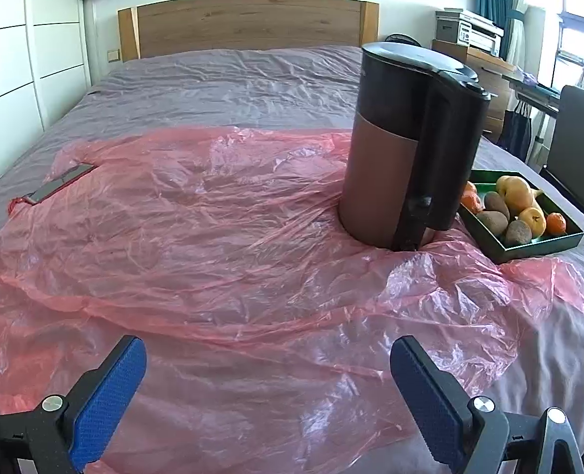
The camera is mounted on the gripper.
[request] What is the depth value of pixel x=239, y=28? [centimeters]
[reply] approximately 144.4 cm
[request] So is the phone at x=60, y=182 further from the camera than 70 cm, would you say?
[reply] no
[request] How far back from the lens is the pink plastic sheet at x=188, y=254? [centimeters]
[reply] approximately 32.5 cm
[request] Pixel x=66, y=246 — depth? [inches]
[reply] approximately 12.7 in
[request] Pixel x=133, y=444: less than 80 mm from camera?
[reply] no
